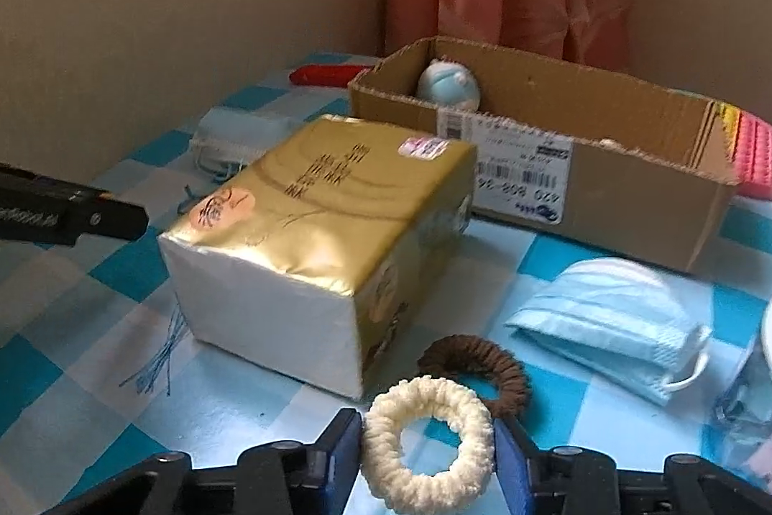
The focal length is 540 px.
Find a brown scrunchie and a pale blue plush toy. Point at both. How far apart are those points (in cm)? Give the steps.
Brown scrunchie: pixel (461, 354), depth ≈ 22.5 cm
Pale blue plush toy: pixel (445, 84), depth ≈ 36.5 cm
Difference in the image plane ≈ 17.9 cm
Depth difference = 36.5 - 22.5 = 14.0 cm
Distance = √(difference in the image plane² + depth difference²) = √(17.9² + 14.0²) = 22.7 cm
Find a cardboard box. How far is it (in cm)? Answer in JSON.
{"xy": [648, 195], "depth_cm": 26.8}
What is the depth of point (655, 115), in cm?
35.7
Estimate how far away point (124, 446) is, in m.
0.19
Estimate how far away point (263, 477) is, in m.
0.09
